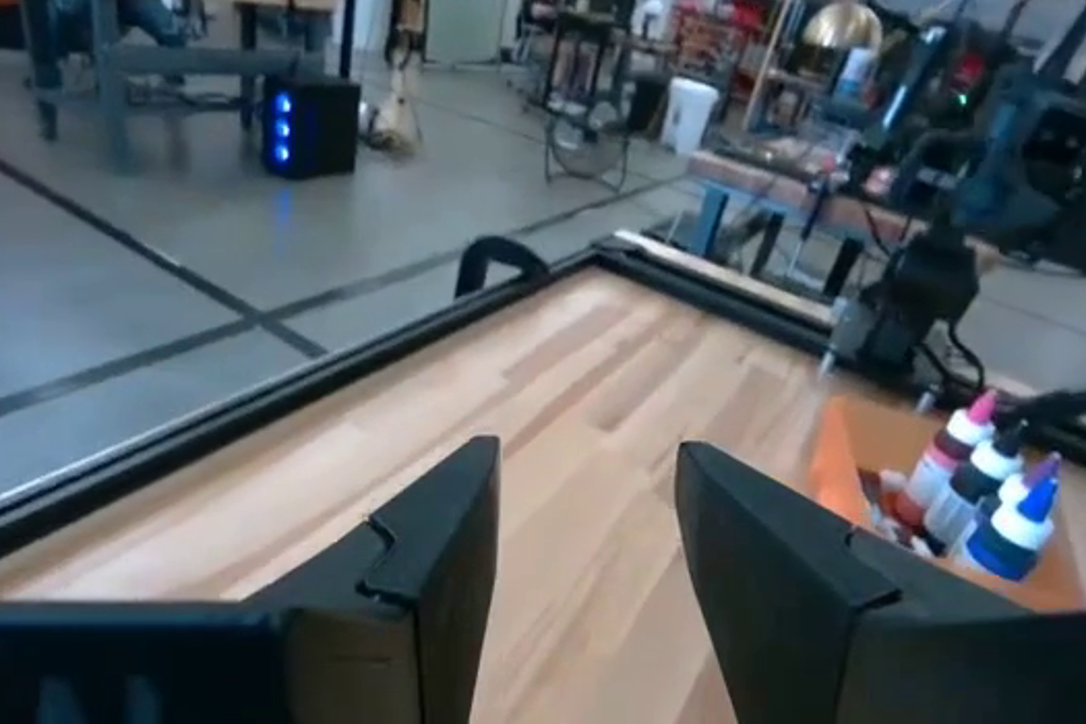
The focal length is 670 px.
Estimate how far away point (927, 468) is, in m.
0.507
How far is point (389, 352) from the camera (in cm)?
56.6
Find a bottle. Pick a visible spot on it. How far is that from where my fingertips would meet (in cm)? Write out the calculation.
Where the fingertips would meet: pixel (602, 476), depth ≈ 11.0 cm
Bottle: pixel (993, 464), depth ≈ 45.0 cm
Ahead = object depth - fingertip depth = 45.0 - 11.0 = 34.0 cm
Right of the fingertips ≈ 29.7 cm
Down from the fingertips ≈ 5.2 cm
Total distance = √(ahead² + right² + down²) = √(34.0² + 29.7² + 5.2²) = 45.4 cm
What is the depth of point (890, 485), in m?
0.548
